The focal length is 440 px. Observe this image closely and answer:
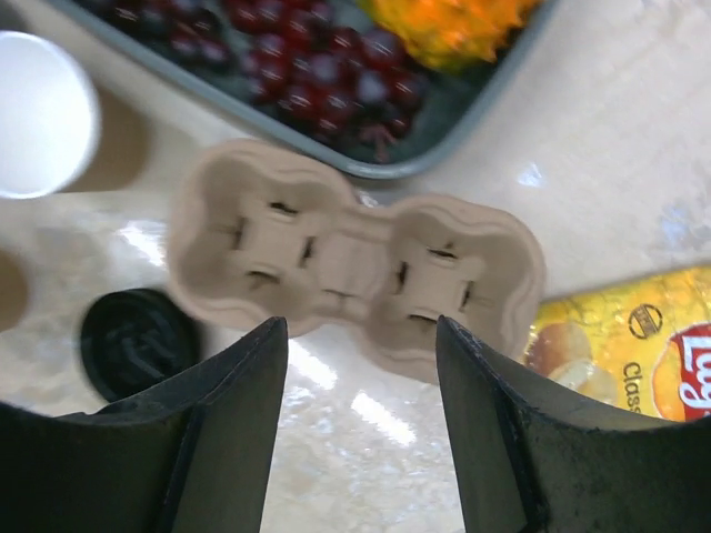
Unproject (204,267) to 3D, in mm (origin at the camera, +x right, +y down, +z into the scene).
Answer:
(-96, -4, 264)

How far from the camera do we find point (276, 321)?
0.456 ft

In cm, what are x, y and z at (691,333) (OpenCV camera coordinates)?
(22.9, 4.2, 30.2)

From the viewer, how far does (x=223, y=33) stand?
0.304 m

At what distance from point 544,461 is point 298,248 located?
0.240 metres

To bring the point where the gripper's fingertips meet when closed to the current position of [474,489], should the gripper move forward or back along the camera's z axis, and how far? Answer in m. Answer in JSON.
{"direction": "back", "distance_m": 0.053}

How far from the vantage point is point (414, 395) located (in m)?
0.336

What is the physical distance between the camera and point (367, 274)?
0.807ft

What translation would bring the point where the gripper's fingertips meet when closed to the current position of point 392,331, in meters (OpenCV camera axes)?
(0.019, 0.018, 0.120)

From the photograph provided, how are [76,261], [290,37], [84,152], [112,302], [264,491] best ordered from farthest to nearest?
[76,261] > [112,302] > [290,37] > [84,152] > [264,491]

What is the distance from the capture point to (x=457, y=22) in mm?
226

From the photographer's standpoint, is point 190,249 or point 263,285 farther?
point 263,285

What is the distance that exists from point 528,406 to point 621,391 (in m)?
0.287

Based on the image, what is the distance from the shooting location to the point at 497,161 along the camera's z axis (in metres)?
0.316

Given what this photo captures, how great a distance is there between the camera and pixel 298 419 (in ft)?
1.124

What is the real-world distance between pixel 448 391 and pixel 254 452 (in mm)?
55

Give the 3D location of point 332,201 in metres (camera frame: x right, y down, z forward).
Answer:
(-0.019, -0.042, 0.258)

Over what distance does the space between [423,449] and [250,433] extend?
0.881 ft

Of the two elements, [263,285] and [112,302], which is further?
[112,302]

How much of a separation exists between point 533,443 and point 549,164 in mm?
293

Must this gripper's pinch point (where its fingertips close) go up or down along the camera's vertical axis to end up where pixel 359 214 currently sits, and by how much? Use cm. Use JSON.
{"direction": "up", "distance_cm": 5.1}

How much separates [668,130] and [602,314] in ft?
0.465

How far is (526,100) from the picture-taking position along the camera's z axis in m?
0.311

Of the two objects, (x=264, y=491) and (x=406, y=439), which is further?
(x=406, y=439)

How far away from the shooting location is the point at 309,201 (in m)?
0.271

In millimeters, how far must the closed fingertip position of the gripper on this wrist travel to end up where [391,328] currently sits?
127

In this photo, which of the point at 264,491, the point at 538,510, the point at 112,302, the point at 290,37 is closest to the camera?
the point at 538,510
